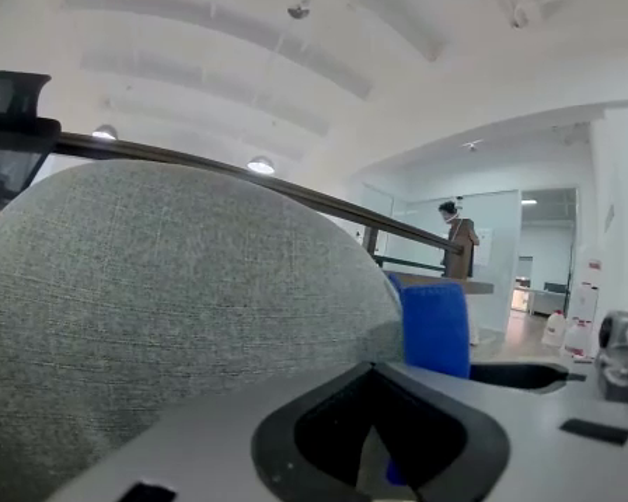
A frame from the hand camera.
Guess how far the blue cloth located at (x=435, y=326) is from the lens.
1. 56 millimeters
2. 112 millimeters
2
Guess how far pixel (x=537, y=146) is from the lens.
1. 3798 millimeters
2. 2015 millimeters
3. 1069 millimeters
2
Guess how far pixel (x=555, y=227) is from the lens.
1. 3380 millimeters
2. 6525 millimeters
1
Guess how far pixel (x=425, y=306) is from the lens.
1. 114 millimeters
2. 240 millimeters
1
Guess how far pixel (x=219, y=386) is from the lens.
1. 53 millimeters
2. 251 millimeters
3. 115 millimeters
3
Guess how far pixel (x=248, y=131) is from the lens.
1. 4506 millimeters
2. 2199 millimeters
1
